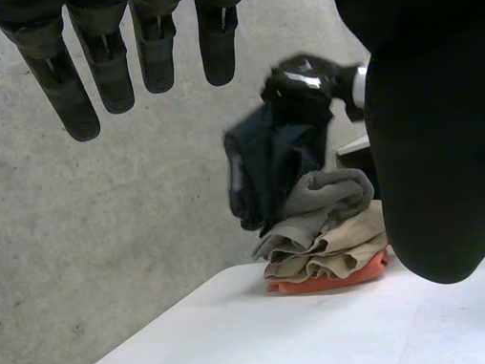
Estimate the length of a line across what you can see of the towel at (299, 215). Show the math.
True size ≈ 22.2 cm
Edge pixels: (259, 243), (363, 173)
Size in pixels = √((363 − 259)² + (243 − 173)²) = 125 px
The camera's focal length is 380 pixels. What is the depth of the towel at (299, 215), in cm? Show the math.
Depth = focal length × true size ÷ size in pixels = 380 × 22.2 ÷ 125 = 67.5 cm
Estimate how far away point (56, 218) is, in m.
0.706
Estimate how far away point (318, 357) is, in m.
0.466
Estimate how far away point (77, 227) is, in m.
0.736
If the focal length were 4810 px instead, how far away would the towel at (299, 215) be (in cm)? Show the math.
Depth = focal length × true size ÷ size in pixels = 4810 × 22.2 ÷ 125 = 854.3 cm
